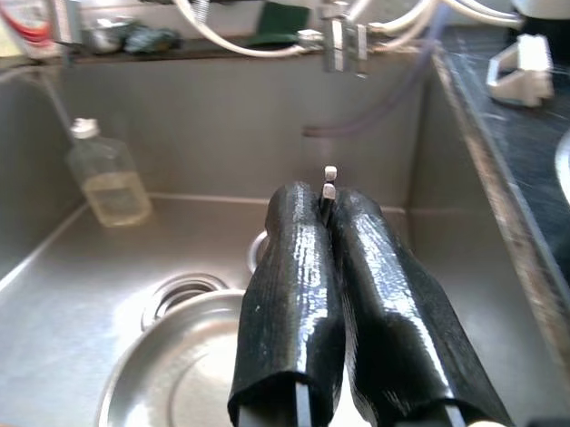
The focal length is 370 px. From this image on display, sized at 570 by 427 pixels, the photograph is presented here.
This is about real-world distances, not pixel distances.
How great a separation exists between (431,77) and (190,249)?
0.366 m

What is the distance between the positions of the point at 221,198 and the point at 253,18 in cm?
26.3

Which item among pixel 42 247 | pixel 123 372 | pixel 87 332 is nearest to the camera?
pixel 123 372

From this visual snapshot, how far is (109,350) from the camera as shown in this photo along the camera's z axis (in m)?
0.401

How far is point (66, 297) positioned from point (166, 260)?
0.423ft

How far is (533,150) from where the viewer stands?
0.625 ft

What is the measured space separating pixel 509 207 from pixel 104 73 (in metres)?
0.511

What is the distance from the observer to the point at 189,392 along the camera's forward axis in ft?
1.139

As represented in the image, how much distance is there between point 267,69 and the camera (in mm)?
438

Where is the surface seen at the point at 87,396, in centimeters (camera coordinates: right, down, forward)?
(-19.8, 18.4, 36.4)

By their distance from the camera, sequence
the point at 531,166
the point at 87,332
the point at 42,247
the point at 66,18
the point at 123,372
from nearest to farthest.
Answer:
the point at 531,166 < the point at 66,18 < the point at 123,372 < the point at 87,332 < the point at 42,247

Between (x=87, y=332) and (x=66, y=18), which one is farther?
(x=87, y=332)

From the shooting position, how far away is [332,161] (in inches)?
19.50

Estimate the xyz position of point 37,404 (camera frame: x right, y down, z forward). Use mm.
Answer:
(-246, 190, 362)

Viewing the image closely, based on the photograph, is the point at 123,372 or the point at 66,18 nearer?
the point at 66,18

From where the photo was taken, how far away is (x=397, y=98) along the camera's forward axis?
0.417 m

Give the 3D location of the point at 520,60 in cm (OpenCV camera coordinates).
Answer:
(16.1, -10.5, 24.5)

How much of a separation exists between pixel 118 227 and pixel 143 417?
31.1 cm

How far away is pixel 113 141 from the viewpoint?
498mm

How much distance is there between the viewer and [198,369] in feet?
1.190

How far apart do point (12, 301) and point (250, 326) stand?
535 millimetres

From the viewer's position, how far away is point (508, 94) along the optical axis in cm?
23.5

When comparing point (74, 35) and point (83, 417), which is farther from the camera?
point (83, 417)
